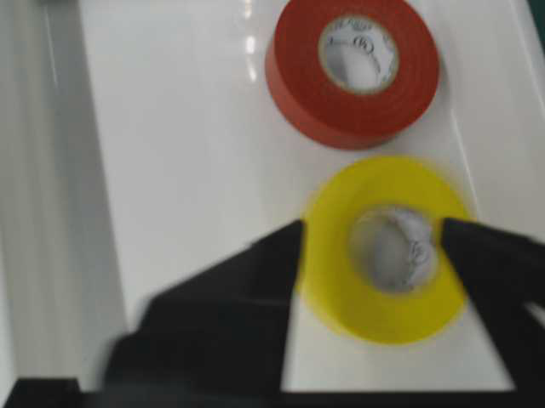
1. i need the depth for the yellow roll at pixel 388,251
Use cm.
24 cm.
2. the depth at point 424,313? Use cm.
21 cm.
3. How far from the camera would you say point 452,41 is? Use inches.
10 in.
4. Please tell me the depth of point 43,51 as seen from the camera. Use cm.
23 cm.
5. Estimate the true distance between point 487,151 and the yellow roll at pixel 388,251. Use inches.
3 in.
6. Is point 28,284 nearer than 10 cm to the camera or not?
No.
